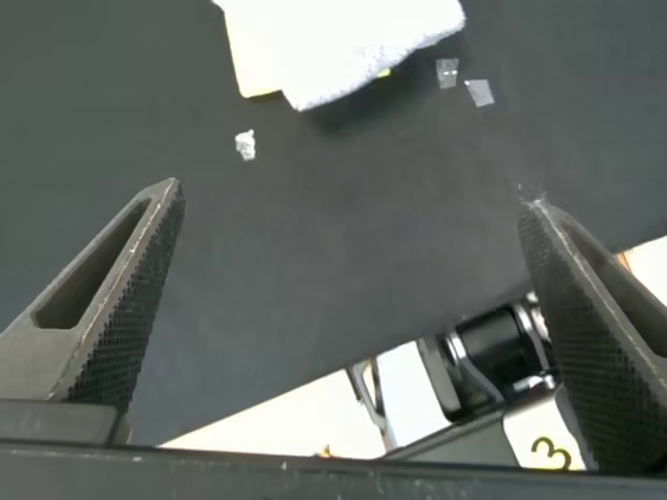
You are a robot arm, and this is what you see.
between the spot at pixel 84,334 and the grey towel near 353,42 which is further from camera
The grey towel near 353,42 is further.
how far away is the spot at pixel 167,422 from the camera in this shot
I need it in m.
The depth is 0.409 meters.
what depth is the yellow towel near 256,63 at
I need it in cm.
Approximately 40.8 centimeters.
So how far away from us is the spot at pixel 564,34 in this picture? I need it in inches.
About 17.5 inches.
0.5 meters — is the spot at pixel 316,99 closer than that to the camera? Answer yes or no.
yes
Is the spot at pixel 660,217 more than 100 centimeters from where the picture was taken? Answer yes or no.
no
